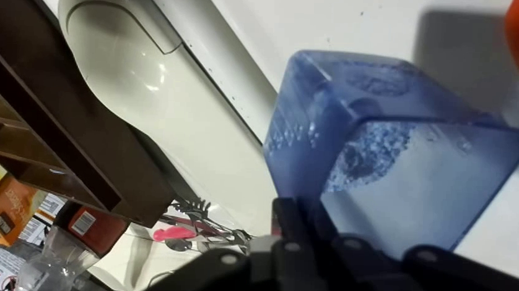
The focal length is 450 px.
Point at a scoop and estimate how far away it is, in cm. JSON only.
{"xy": [369, 77], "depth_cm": 15.3}
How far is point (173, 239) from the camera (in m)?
0.66
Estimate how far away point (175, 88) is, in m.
0.34
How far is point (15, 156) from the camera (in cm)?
57.1
